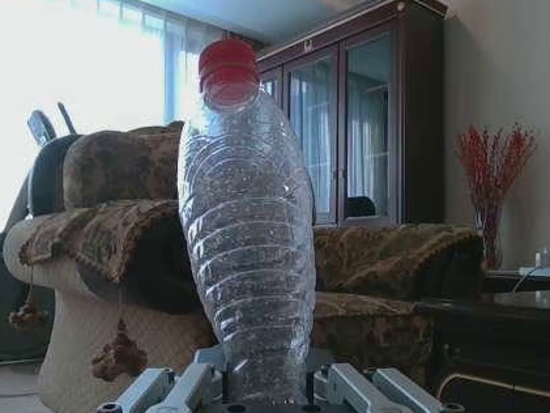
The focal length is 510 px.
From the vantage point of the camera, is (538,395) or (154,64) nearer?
(538,395)

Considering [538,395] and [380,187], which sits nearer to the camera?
[538,395]

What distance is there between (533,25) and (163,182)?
2336 mm

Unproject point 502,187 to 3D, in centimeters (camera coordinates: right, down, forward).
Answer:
(119.5, -9.5, 280.2)

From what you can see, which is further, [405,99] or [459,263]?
[405,99]

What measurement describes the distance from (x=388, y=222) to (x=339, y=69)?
1054mm

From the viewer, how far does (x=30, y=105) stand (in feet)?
10.394

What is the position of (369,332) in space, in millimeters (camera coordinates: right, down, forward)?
(221, 299, 1211)

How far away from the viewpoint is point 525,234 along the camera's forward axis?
280.0 cm

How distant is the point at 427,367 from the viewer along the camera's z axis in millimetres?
1426

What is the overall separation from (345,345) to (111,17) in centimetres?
318.6

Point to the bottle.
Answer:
(250,252)

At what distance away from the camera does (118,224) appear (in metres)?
0.952

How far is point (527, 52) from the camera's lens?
2.912 metres

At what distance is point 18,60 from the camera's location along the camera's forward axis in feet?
10.312

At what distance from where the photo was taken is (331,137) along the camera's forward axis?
3366mm

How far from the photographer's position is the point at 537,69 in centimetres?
286.0

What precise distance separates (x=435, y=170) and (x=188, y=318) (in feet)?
8.023
